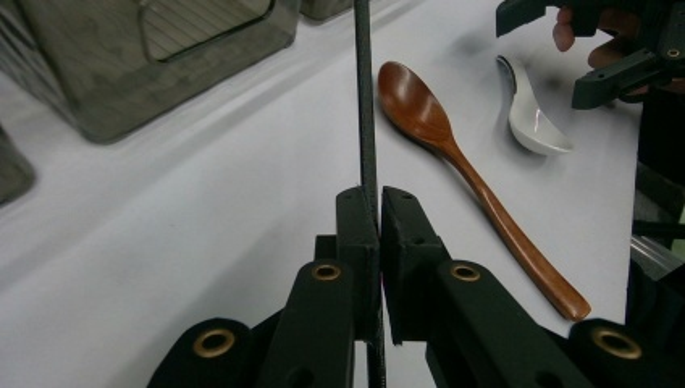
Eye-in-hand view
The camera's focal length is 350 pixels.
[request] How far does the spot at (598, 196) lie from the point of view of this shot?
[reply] 9.5 inches
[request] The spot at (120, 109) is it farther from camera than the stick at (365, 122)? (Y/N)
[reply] Y
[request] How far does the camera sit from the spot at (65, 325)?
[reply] 4.9 inches
